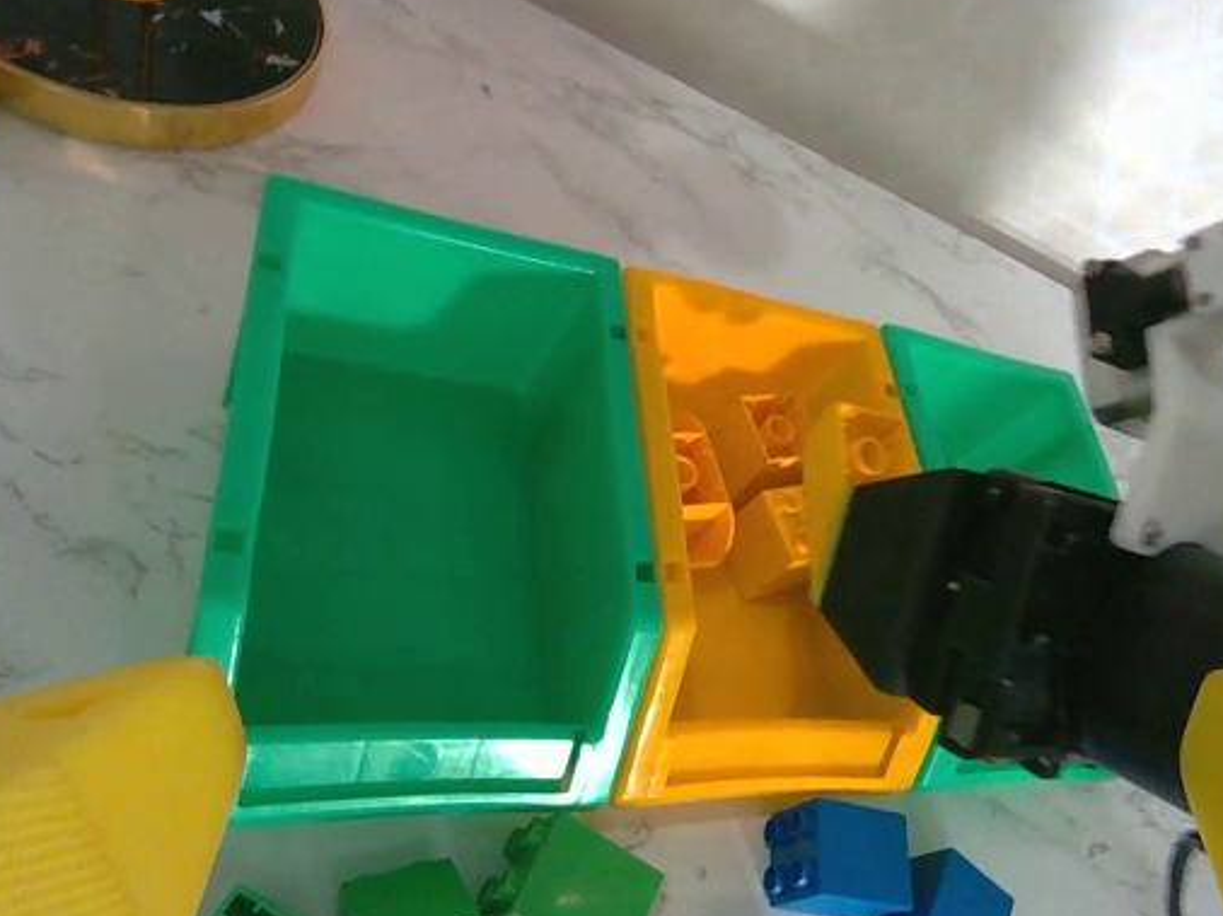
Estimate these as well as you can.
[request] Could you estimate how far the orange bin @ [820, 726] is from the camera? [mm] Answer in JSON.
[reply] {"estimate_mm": 322}
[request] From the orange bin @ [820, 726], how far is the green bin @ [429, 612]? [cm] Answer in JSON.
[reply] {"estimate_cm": 13.9}
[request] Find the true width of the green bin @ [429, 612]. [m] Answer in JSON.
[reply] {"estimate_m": 0.119}
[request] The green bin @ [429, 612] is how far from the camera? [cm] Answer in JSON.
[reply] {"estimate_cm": 32.2}
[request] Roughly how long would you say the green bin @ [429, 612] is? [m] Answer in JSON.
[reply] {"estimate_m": 0.182}
